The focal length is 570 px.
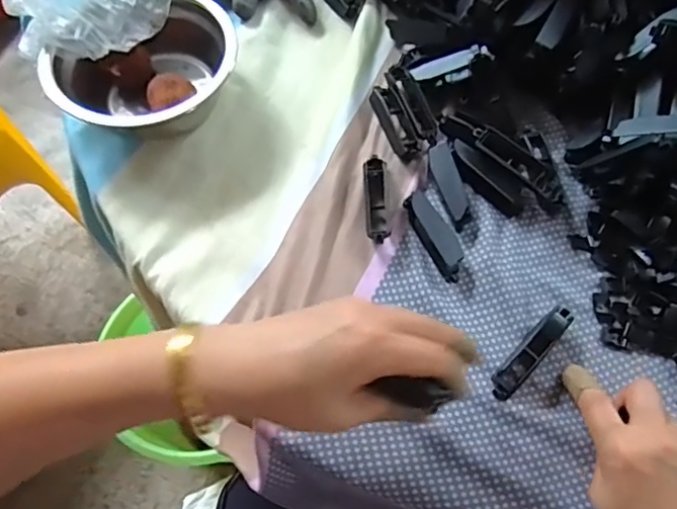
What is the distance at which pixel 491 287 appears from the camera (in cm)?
39.2

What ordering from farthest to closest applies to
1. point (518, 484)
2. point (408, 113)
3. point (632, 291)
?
point (408, 113)
point (632, 291)
point (518, 484)

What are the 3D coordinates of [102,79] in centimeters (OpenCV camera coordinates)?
(-18.5, -13.8, 49.6)

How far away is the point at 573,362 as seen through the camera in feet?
1.19

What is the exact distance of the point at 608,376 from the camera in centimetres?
35.8

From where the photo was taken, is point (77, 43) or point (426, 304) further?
point (77, 43)

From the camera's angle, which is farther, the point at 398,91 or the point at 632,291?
the point at 398,91

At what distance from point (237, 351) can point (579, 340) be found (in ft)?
0.77

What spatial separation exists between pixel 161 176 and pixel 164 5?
137mm

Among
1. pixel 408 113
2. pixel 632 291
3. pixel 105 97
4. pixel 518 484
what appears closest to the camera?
pixel 518 484

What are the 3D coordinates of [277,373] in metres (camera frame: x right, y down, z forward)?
(-0.028, 0.057, 0.270)

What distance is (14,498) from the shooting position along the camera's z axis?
114.5 centimetres

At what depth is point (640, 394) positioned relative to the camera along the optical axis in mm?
318

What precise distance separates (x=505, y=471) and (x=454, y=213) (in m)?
0.18

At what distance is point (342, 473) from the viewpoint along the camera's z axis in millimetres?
344

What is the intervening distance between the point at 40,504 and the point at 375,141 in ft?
3.44

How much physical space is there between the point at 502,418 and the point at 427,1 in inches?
14.24

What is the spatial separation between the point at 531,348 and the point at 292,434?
162 millimetres

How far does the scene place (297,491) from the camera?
40.5 centimetres

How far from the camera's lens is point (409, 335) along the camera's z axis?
0.28 m

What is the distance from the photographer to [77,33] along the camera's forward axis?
453 mm

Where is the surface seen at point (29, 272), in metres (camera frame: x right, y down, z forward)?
(-0.696, 0.047, 1.400)

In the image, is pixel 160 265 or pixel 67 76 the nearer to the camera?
pixel 160 265
